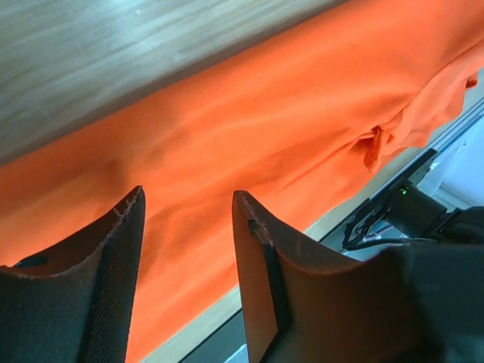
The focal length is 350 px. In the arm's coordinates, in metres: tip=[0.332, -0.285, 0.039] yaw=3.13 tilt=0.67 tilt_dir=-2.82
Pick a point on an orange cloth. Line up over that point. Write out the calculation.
Orange cloth: at (292, 122)
Where the gripper would land: (162, 166)
Gap right in the picture ≈ 0.088 m
Gap up in the picture ≈ -0.009 m (measured parallel to the ground, though from here the point appears above the landing spot)
Picture right, in the arm's axes = (cos(yaw), sin(yaw)) = (cos(3.13), sin(3.13)) = (-1.000, 0.012)
Picture up, in the arm's axes = (-sin(yaw), cos(yaw)) = (-0.012, -1.000)
Move = gap right × picture right + gap up × picture up = 0.088 × (-1.000, 0.012) + (-0.009) × (-0.012, -1.000) = (-0.088, 0.010) m
Goal = tip + move = (0.332, -0.285) + (-0.088, 0.010) = (0.244, -0.275) m
Distance to move = √((-0.088)² + 0.010²) = 0.089 m
Lined up before the move (within 0.02 m)? 0.089 ≥ 0.02, so no
